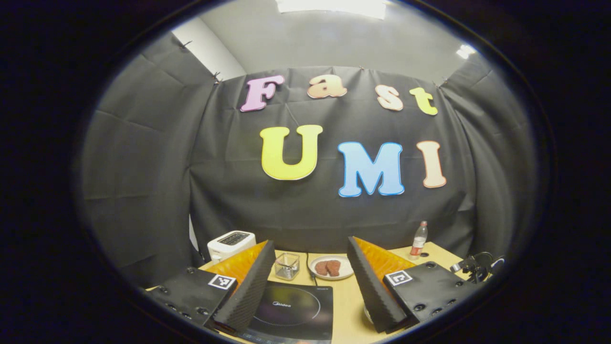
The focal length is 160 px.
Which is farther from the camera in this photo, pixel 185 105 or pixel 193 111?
pixel 193 111

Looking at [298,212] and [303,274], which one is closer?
[303,274]

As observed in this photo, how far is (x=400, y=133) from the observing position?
2.543 feet

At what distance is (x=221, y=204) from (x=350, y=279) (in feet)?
2.76

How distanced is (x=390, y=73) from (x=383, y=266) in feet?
4.70

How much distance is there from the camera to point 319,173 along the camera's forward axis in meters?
0.81

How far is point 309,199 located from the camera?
794 millimetres

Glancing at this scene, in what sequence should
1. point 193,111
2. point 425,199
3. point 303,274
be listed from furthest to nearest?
1. point 193,111
2. point 425,199
3. point 303,274

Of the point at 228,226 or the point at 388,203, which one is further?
the point at 228,226

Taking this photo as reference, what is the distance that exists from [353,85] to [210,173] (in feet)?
3.86

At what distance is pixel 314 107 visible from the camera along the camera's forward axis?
86.5 cm

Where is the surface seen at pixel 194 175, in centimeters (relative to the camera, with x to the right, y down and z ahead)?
(-75.6, 0.5, 83.7)

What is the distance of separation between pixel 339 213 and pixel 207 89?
1.51m

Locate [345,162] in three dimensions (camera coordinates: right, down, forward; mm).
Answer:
(216, -75, 798)

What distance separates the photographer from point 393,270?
0.235 ft

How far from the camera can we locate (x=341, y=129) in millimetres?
828

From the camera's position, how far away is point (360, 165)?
0.79 metres

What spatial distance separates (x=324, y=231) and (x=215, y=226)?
683 millimetres

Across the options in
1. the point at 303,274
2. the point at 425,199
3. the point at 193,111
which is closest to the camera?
the point at 303,274

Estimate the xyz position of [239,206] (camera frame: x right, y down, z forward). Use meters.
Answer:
(-0.384, 0.211, 0.821)

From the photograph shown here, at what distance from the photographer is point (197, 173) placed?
2.763 ft

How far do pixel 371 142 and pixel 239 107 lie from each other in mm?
919

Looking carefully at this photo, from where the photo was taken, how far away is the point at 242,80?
0.97 metres
